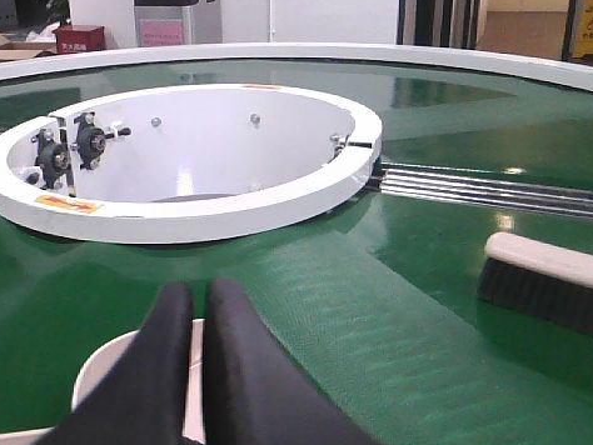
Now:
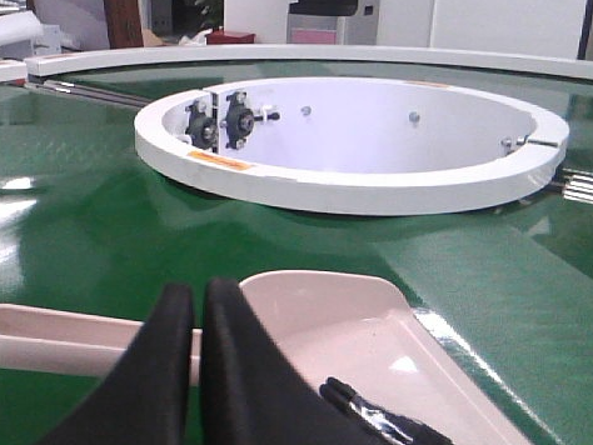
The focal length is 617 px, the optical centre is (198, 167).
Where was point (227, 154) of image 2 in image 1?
[81, 179]
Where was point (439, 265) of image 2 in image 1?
[278, 284]
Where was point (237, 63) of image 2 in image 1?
[84, 72]
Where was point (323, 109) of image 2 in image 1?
[172, 118]
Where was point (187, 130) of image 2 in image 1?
[36, 161]
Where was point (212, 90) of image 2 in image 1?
[58, 115]
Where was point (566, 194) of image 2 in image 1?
[383, 188]
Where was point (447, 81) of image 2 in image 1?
[283, 76]
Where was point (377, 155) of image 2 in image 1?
[226, 157]
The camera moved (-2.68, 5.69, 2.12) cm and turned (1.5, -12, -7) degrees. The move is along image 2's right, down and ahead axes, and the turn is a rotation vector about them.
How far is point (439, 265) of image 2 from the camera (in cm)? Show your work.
In image 1: (278, 284)
Lens distortion: small
Corrected for the turn = (278, 284) rotated by (-1.5, 12, 7) degrees = (399, 325)
Disparity in y = 325 - 265 = 60 px
Pixels from centre = 325 - 167 = 158 px
Depth = (focal length * move down - pixels from centre * move ahead) / disparity = (617 * 5.69 - 158 * 2.12) / 60 = (3510.73 - 334.96) / 60 = 3175.77 / 60 = 52.9 cm
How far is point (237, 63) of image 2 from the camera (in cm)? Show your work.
In image 1: (84, 72)
Lens distortion: small
Corrected for the turn = (84, 72) rotated by (-1.5, 12, 7) degrees = (226, 85)
Disparity in y = 85 - 63 = 22 px
Pixels from centre = 85 - 167 = -82 px
Depth = (focal length * move down - pixels from centre * move ahead) / disparity = (617 * 5.69 - (-82) * 2.12) / 22 = (3510.73 - (-173.84)) / 22 = 3684.57 / 22 = 167.5 cm
